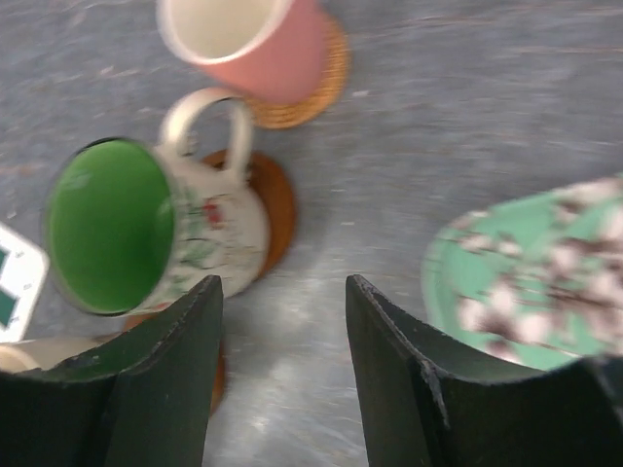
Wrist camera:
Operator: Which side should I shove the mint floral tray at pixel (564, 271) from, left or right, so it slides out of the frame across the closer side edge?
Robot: Left.
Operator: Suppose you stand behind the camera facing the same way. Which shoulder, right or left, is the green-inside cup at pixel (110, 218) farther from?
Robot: Right.
